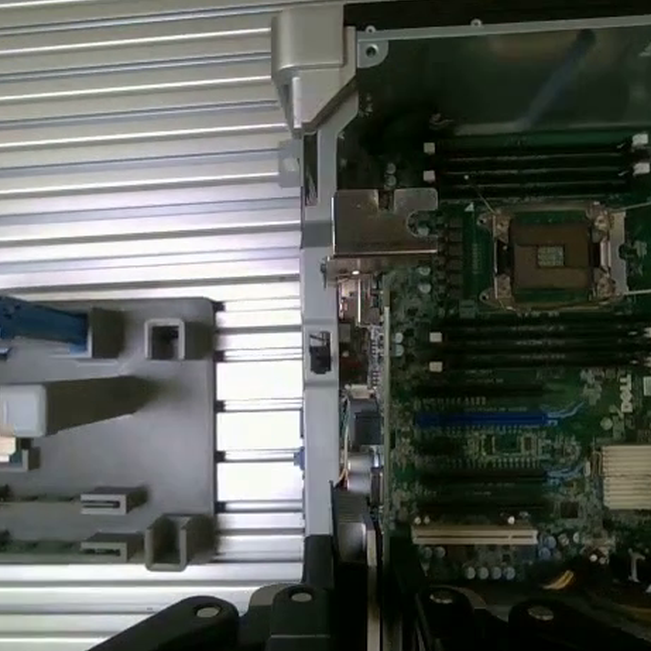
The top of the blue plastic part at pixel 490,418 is 3.0 centimetres above the work surface.
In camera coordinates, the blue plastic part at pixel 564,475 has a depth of 39.2 centimetres.
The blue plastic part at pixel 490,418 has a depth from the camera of 39.8 centimetres.
